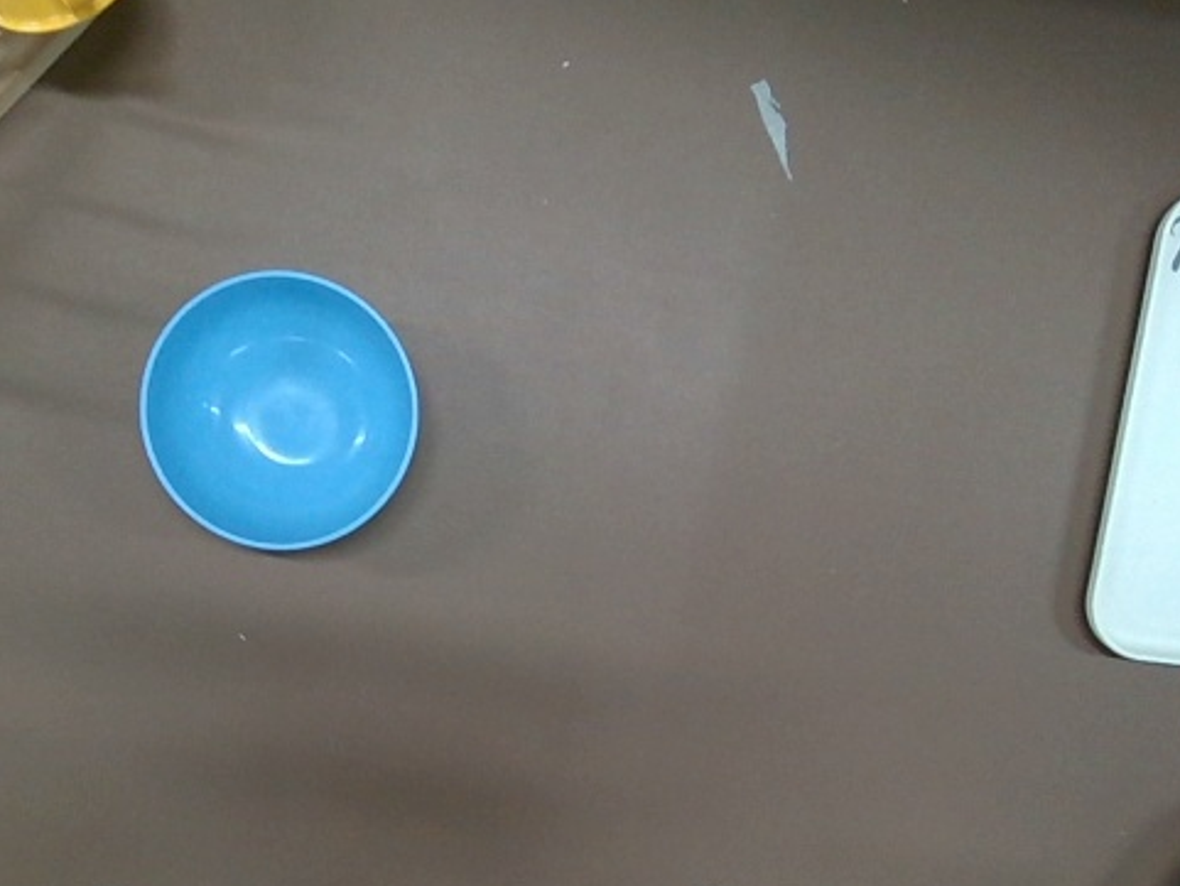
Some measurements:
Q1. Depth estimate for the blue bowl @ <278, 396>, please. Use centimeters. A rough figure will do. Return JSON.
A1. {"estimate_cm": 50}

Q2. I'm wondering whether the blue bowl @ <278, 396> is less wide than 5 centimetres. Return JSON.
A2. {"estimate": false}

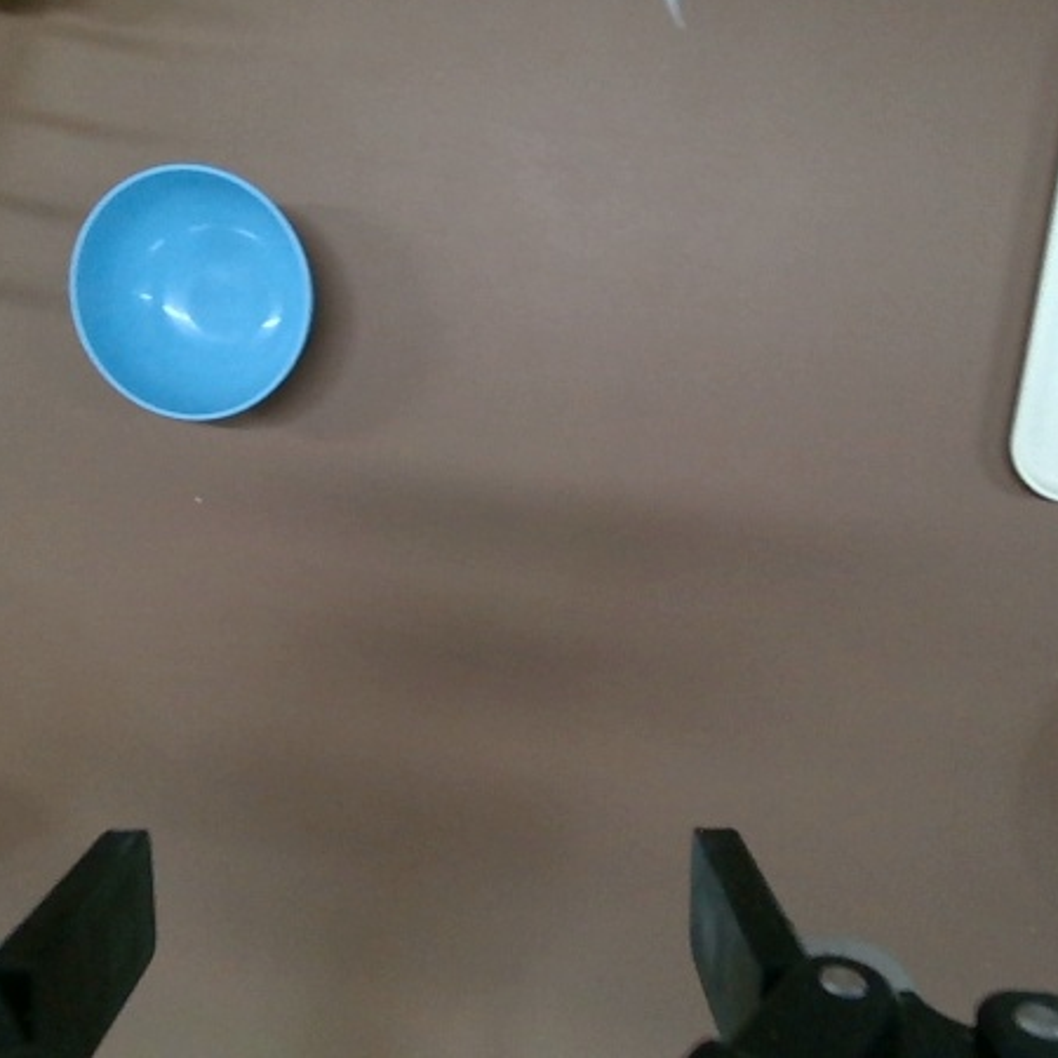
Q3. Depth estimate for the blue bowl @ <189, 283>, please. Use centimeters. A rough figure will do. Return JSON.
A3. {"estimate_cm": 52}

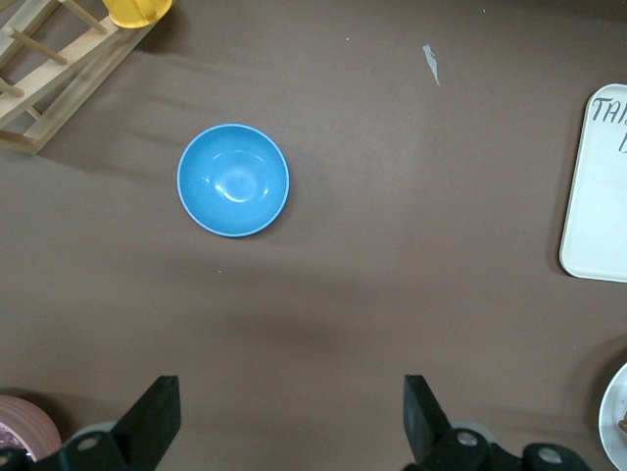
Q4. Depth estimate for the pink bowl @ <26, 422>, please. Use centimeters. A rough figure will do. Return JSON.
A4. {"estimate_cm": 47}

